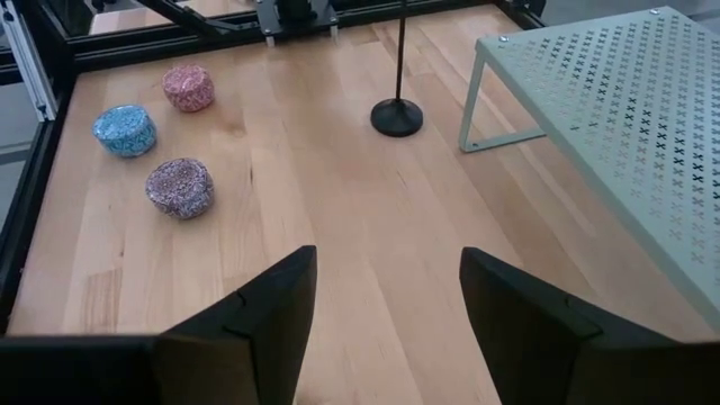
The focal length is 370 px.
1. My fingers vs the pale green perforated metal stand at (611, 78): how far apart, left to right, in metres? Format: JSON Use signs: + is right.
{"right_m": 0.205}
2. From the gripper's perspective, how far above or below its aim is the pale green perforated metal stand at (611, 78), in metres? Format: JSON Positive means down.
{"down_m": -0.045}
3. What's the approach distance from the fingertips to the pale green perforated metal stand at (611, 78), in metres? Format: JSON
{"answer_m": 0.230}
